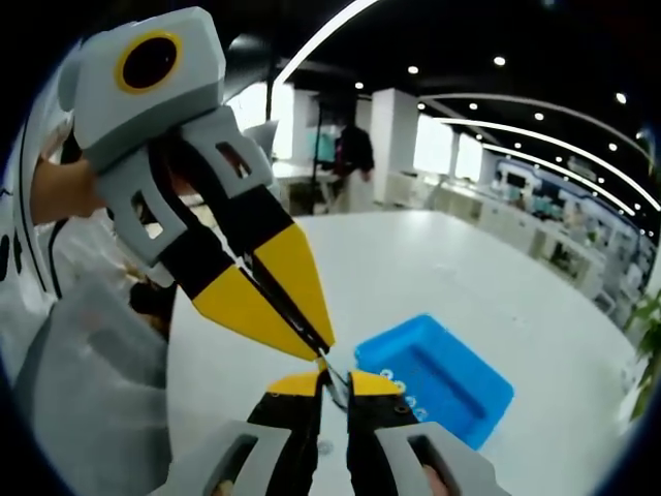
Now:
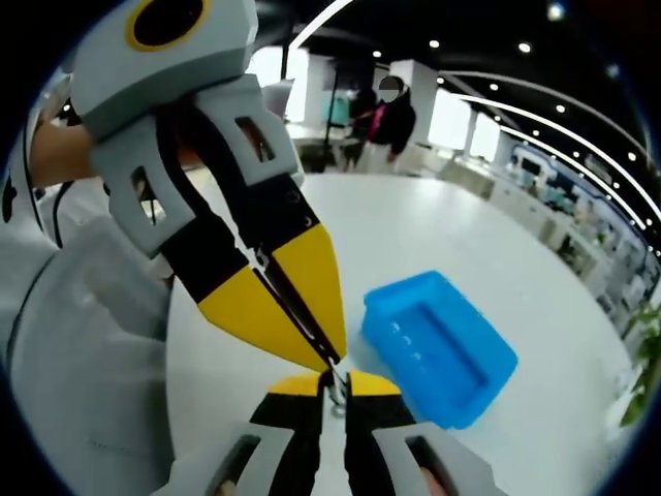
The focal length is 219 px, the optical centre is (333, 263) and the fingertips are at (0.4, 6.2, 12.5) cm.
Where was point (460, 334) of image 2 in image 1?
[454, 372]
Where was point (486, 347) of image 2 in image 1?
[481, 383]
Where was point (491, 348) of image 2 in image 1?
[486, 383]
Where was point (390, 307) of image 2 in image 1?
[383, 354]
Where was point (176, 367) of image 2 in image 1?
[176, 407]
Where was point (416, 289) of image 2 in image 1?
[408, 335]
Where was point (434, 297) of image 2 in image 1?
[425, 339]
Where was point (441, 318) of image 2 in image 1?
[434, 358]
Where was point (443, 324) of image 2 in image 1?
[437, 364]
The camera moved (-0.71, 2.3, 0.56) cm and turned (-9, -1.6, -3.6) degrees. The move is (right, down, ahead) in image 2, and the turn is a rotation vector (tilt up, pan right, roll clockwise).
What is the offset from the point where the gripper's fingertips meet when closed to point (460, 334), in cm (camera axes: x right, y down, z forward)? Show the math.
In image 1: (454, 372)
Lens distortion: too large to triangulate
Depth by eye ≈ 23.8 cm
Right of the camera ≈ 16.4 cm
Down from the camera ≈ 9.1 cm
Offset = (right, down, depth) - fingertips = (16.4, 9.1, 23.8) - (0.4, 6.2, 12.5) = (16.0, 2.9, 11.3) cm
Between the fingers? no
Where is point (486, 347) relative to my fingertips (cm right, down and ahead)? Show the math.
In image 1: (481, 383)
Lens distortion: too large to triangulate
Depth by eye ≈ 20.1 cm
Right of the camera ≈ 18.5 cm
Down from the camera ≈ 10.1 cm
Offset = (right, down, depth) - fingertips = (18.5, 10.1, 20.1) - (0.4, 6.2, 12.5) = (18.1, 3.9, 7.6) cm
Between the fingers? no
